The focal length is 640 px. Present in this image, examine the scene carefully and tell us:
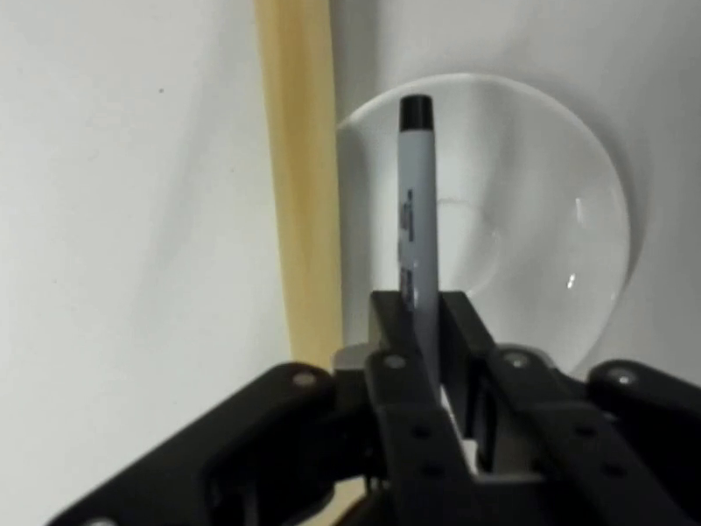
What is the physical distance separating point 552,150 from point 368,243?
0.071m

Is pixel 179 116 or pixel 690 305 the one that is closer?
pixel 179 116

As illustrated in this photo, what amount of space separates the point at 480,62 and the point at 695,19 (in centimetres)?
7.7

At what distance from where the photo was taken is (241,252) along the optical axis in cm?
22.7

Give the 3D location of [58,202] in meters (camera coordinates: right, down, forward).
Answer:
(-0.101, -0.021, 0.216)

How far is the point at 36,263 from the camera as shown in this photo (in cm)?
21.8

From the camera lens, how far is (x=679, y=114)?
0.781ft

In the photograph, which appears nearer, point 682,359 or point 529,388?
point 529,388

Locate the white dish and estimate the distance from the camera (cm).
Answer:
[560,198], 23.2 cm

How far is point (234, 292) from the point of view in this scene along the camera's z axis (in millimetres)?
229

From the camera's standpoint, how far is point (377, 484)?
109 mm

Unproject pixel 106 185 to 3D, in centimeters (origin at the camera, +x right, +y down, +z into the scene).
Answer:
(-8.5, -2.7, 21.7)

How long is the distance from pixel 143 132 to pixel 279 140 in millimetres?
50

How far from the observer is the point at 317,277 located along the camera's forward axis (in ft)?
0.707

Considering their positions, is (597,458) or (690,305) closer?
(597,458)

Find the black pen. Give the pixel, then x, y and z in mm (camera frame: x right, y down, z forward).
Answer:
(417, 205), at (17, -15, 166)

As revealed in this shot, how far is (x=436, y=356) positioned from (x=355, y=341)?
0.080 metres

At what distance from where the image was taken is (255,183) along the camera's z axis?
0.731 feet

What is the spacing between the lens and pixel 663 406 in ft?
0.378
